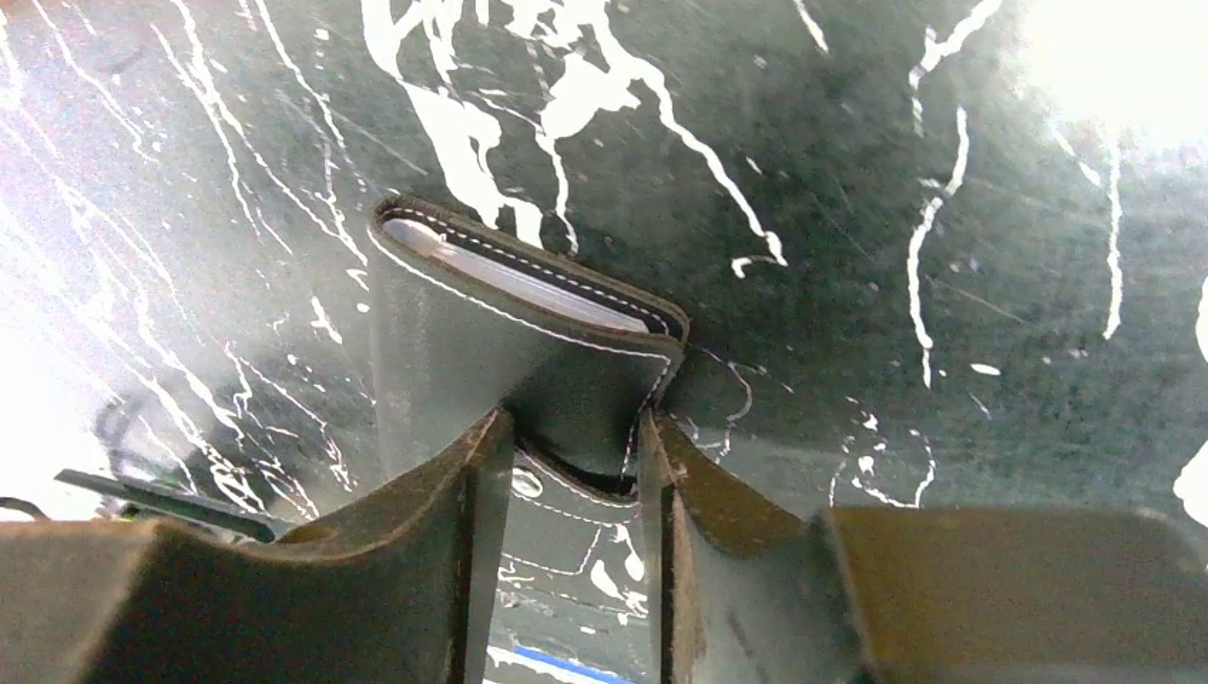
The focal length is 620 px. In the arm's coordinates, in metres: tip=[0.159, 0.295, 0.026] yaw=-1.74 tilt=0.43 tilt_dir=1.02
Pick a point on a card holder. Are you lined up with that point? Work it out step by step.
Card holder: at (513, 331)
Spot straight below the gripper: (572, 421)
Offset right in the picture: about -0.013 m
Offset up in the picture: about 0.024 m
Picture right, in the arm's axes = (cos(yaw), sin(yaw)) = (cos(-1.74), sin(-1.74)) = (-0.168, -0.986)
Picture up, in the arm's axes = (-sin(yaw), cos(yaw)) = (0.986, -0.168)
Move = offset right * picture right + offset up * picture up = -0.013 * (-0.168, -0.986) + 0.024 * (0.986, -0.168) = (0.026, 0.009) m
New position = tip + move = (0.159, 0.295) + (0.026, 0.009) = (0.185, 0.304) m
Length of the move = sqrt(0.026^2 + 0.009^2) = 0.028 m
Lined up (within 0.02 m)? 0.028 >= 0.02, so no
